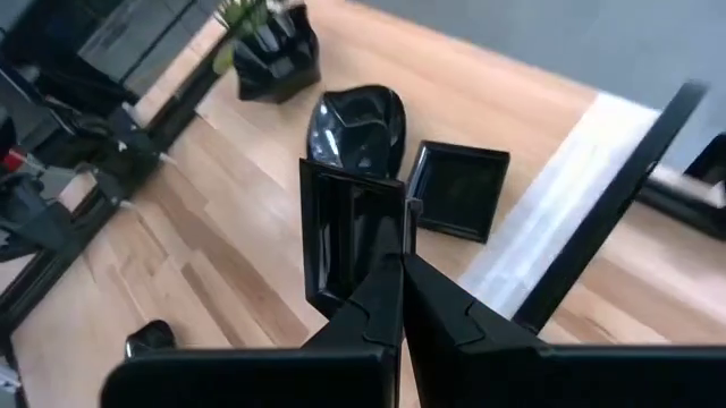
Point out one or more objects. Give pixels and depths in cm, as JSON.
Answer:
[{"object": "square plate", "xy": [346, 227], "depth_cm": 12.8}]

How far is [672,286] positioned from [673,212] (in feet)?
0.21

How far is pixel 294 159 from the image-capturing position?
13.19 inches

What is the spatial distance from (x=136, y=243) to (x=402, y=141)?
0.54 m

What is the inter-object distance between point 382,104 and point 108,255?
588mm

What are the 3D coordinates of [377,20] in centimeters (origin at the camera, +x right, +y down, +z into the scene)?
(0.8, -18.2, 36.3)

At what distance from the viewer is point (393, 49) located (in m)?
0.34

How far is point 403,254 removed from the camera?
104 millimetres

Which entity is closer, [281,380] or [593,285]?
[281,380]

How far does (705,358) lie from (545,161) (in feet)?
0.78

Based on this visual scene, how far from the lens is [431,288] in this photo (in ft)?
0.26

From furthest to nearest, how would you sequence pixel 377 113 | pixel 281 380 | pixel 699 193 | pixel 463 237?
pixel 699 193 → pixel 377 113 → pixel 463 237 → pixel 281 380

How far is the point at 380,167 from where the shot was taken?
26.6cm

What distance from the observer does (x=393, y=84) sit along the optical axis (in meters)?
0.33

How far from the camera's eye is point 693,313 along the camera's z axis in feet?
0.99

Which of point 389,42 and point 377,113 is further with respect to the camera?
point 389,42

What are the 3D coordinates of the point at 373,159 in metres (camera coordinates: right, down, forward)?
(0.004, -0.033, 0.270)

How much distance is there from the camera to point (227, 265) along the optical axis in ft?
1.68
